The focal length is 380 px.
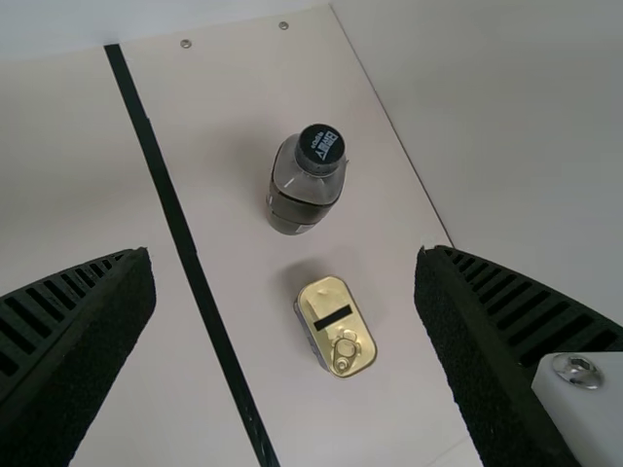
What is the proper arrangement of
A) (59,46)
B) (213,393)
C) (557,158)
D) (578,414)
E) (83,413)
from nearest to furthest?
1. (578,414)
2. (83,413)
3. (557,158)
4. (213,393)
5. (59,46)

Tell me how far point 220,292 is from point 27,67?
1.160 feet

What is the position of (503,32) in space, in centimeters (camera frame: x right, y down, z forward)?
(17.5, -18.3, 34.5)

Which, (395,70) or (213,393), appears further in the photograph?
(395,70)

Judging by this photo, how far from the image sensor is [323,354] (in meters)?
0.384

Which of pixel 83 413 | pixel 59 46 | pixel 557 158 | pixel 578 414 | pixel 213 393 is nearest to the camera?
pixel 578 414

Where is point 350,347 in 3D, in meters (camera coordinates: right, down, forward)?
(0.040, 0.117, 0.390)

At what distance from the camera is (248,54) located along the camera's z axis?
1.699 ft

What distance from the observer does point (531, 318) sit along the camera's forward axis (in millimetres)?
76

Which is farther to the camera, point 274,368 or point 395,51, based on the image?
point 395,51

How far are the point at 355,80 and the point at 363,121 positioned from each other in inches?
2.62

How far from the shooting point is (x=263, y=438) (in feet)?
1.280

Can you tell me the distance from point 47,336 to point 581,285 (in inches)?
16.71

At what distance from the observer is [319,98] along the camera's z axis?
0.522 metres

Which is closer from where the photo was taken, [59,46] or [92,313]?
[92,313]

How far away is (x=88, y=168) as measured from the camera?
1.410 feet

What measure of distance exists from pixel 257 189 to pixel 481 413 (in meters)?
0.414

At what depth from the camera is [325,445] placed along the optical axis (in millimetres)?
401

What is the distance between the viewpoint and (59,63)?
0.458m

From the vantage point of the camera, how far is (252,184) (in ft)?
1.529

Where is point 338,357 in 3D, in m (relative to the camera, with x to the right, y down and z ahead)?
(0.026, 0.125, 0.385)

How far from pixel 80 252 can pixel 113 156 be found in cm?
11.7

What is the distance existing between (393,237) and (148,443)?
349 mm
